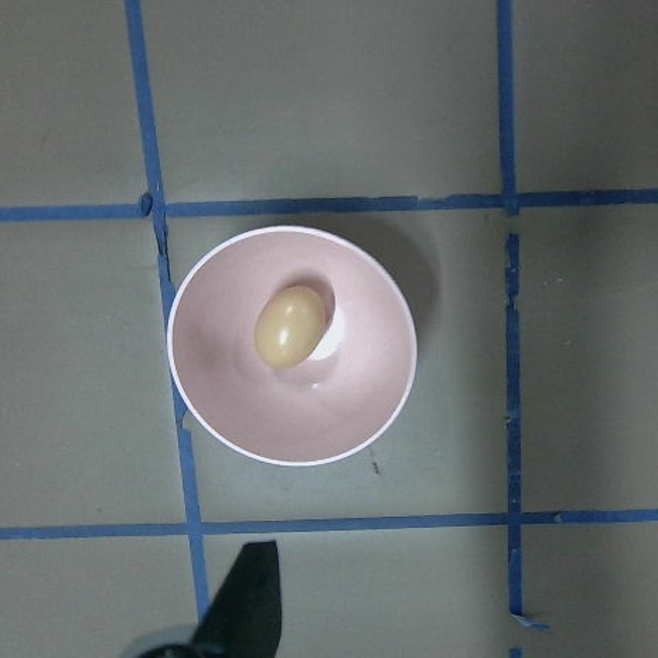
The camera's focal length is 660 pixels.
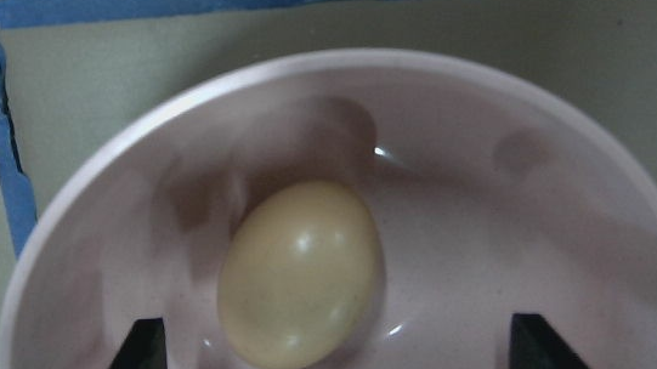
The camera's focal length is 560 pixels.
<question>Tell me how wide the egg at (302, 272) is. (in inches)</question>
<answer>1.6 inches</answer>
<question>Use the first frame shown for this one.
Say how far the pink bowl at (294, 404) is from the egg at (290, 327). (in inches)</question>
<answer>2.5 inches</answer>
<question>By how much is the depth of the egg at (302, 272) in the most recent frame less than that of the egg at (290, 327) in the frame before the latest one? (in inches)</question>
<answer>10.7 inches</answer>
